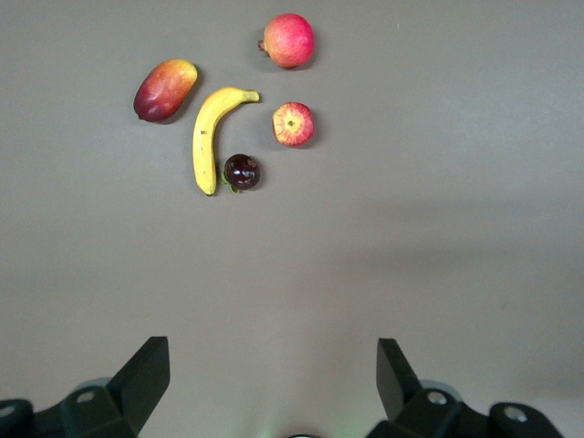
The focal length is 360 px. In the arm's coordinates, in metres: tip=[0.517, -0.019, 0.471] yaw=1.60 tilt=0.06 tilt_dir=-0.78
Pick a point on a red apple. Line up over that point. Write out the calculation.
Red apple: pixel (293, 123)
Spot straight below the gripper: (300, 224)
Gap right in the image ≈ -0.005 m
Gap up in the image ≈ 0.165 m
Image right, in the arm's axes = (cos(yaw), sin(yaw)) = (cos(1.60), sin(1.60)) = (-0.029, 1.000)
Image up, in the arm's axes = (-sin(yaw), cos(yaw)) = (-1.000, -0.029)
Move = gap right × image right + gap up × image up = -0.005 × (-0.029, 1.000) + 0.165 × (-1.000, -0.029) = (-0.165, -0.010) m
New position = tip + move = (0.517, -0.019) + (-0.165, -0.010) = (0.352, -0.029) m
Distance to move = √((-0.165)² + (-0.010)²) = 0.165 m
Lined up to begin with (within 0.02 m)? 0.165 ≥ 0.02, so no
